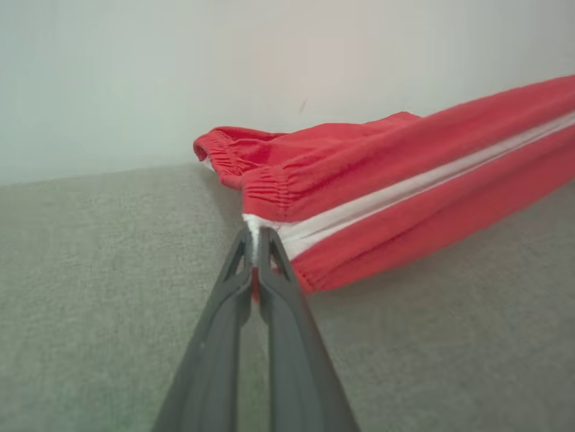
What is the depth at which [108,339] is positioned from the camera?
112mm

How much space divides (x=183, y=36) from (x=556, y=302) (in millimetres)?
398

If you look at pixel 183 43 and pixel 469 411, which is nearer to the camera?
pixel 469 411

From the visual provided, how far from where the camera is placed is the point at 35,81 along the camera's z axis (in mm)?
284

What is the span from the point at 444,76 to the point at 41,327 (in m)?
0.59

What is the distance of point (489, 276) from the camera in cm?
17.7

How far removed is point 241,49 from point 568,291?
1.231 ft

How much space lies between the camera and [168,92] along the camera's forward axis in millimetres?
346

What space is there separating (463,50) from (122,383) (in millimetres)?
596

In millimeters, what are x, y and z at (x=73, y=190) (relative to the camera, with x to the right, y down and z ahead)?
(-160, -20, 199)

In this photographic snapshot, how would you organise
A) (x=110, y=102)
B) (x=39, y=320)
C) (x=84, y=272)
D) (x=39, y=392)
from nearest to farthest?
(x=39, y=392)
(x=39, y=320)
(x=84, y=272)
(x=110, y=102)

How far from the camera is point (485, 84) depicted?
21.02 inches

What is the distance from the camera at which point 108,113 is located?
1.085 feet

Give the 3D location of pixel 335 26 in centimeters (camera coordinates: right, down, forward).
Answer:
(6.0, -24.2, 38.3)

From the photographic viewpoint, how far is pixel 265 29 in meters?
0.35

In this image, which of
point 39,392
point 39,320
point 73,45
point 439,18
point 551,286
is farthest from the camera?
point 439,18

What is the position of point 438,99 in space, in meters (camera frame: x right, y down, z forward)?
(0.248, -0.193, 0.514)

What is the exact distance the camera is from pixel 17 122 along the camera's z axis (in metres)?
0.29

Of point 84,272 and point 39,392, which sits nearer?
point 39,392

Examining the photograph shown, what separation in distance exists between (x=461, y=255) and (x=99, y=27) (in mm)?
392

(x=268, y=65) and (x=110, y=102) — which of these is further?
(x=268, y=65)

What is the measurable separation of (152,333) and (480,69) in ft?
2.03

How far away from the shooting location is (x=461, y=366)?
0.427 feet
